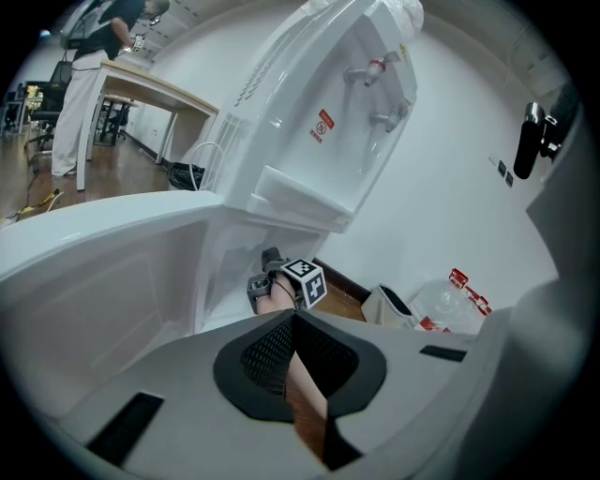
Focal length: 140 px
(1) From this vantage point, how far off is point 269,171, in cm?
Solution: Looks like 14.2 cm.
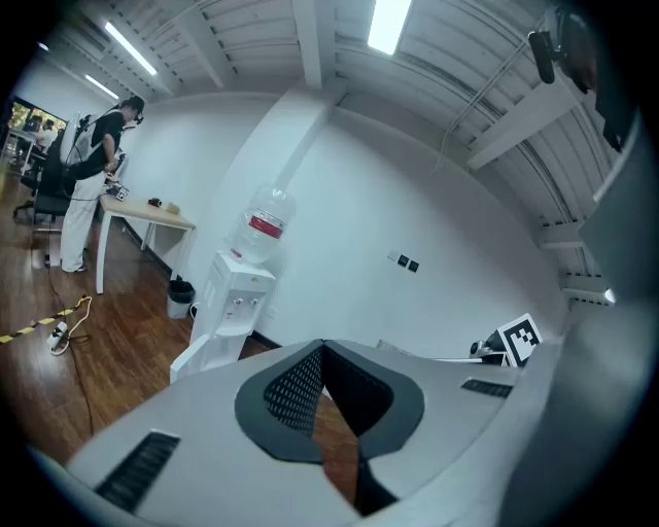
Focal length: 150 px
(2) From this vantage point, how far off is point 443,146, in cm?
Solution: Looks like 121.0 cm.
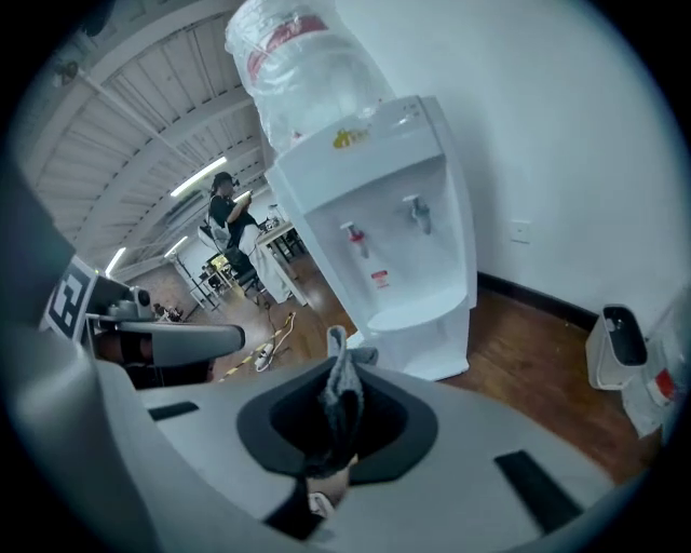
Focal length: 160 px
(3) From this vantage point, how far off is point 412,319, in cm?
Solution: Looks like 31.9 cm.
